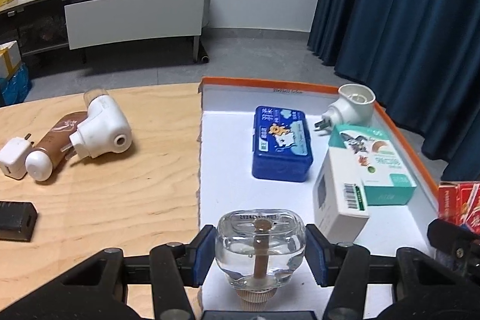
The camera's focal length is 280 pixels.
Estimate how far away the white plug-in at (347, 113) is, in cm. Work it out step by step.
Physical span ~ 5.0 cm
Opposite edges: (332, 103), (365, 125)
Span in pixels = sqrt((365 - 332)**2 + (125 - 103)**2) = 40 px
Distance = focal length * physical span / span in pixels = 280 * 5.0 / 40 = 35.0 cm
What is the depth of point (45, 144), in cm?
23.8
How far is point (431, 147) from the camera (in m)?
1.011
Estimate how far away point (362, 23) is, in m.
1.226
